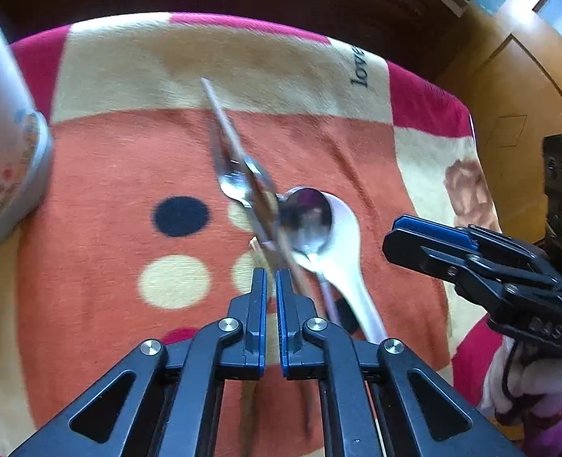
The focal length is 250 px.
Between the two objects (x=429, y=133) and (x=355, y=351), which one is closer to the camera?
(x=355, y=351)

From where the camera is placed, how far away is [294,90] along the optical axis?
199mm

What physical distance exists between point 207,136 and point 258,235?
3.25 inches

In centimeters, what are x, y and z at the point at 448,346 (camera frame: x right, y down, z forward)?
(16.2, 11.4, 18.2)

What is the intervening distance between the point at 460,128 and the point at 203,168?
39.2 cm

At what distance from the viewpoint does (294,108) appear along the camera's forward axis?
20.1cm

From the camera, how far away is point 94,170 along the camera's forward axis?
13.1cm

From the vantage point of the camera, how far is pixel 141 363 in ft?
0.19

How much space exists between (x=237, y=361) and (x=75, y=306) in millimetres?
107

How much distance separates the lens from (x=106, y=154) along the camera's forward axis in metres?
0.14

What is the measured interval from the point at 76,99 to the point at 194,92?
101 millimetres

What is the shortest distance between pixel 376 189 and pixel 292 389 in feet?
0.58

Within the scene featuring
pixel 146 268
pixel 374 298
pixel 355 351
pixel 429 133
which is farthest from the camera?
pixel 429 133

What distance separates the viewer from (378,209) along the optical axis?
0.21 meters

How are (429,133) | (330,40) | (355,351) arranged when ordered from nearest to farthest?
(355,351) → (330,40) → (429,133)

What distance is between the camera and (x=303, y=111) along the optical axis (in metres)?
0.20

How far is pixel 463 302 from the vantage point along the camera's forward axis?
21.1cm

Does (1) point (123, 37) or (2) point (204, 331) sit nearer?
(2) point (204, 331)

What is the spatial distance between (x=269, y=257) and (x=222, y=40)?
18.0 cm

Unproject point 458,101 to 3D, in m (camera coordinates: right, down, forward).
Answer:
(0.310, -0.212, 0.310)

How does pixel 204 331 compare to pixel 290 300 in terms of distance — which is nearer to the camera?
pixel 204 331

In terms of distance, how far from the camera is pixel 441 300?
7.75 inches

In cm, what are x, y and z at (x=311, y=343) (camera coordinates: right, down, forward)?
(1.0, 3.8, 7.7)
